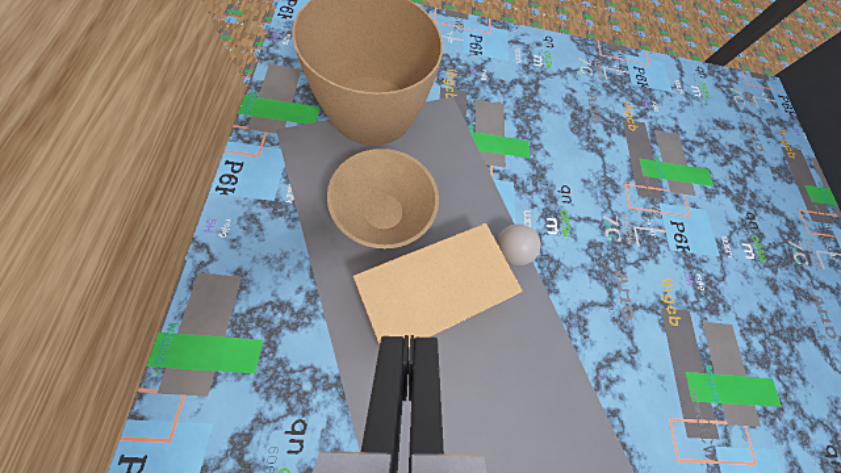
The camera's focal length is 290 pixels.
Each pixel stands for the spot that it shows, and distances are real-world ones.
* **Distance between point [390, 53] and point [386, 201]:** 24.1 centimeters
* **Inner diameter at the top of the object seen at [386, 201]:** 12.9 centimeters
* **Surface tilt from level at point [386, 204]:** 0 deg
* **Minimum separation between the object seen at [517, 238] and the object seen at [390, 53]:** 20.0 centimeters
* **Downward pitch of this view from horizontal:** 69 deg
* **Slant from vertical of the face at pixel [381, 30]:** 10 deg
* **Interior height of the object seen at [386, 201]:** 4.8 centimeters
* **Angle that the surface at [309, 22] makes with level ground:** 86 deg
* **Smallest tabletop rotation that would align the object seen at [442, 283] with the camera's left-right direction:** 24 deg
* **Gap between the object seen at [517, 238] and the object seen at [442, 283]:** 1.0 centimeters
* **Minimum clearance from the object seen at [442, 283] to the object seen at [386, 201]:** 1.1 centimeters
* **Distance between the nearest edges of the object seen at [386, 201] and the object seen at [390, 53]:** 3.0 centimeters
